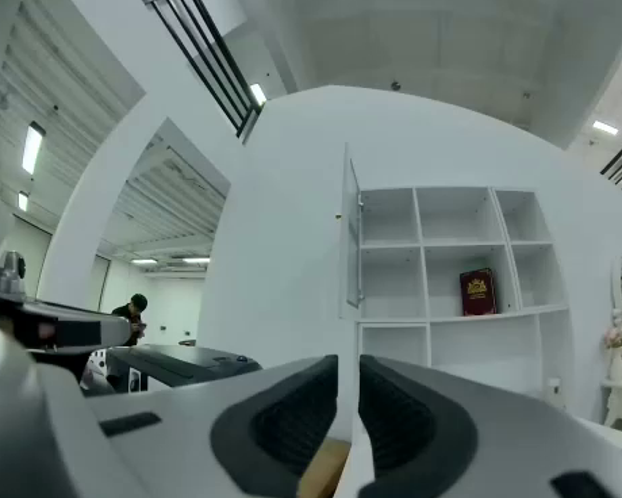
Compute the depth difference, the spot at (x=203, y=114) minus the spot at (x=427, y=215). by 0.39 metres
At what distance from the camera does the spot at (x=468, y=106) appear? It's roughly 3.41 metres from the lens.
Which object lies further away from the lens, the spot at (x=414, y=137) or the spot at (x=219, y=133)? The spot at (x=219, y=133) is the more distant one.
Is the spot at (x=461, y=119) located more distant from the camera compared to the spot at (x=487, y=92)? No
